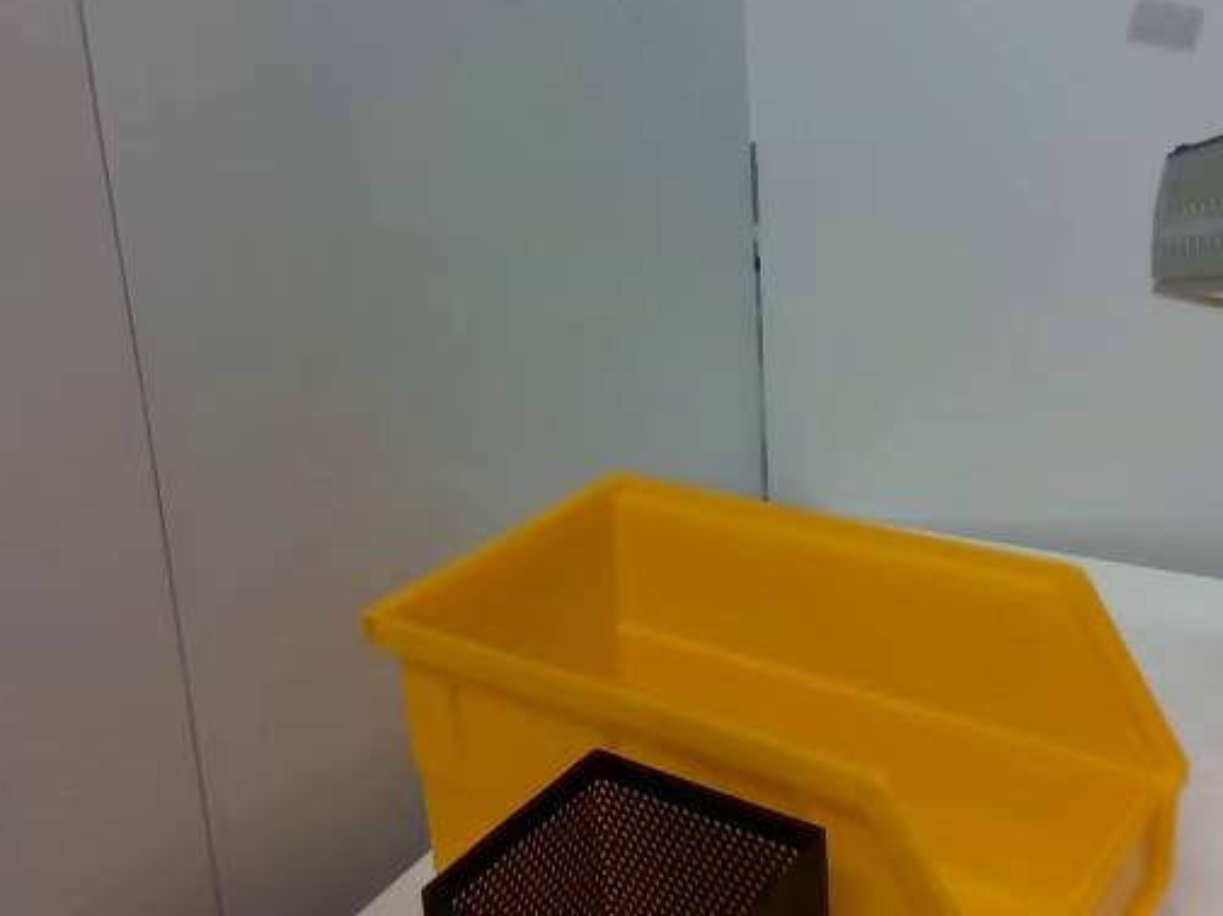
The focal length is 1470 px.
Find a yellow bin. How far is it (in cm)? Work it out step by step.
Position in the image: (936, 699)
Endpoints: (399, 653), (1179, 753)
Span in pixels = √((1179 − 399)² + (753 − 653)²) = 786 px
Actual span ≈ 24.1 cm
Distance = focal length × actual span / span in pixels = 1470 × 24.1 / 786 = 45.1 cm
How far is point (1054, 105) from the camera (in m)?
0.718
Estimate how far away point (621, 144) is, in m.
0.690
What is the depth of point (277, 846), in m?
0.545
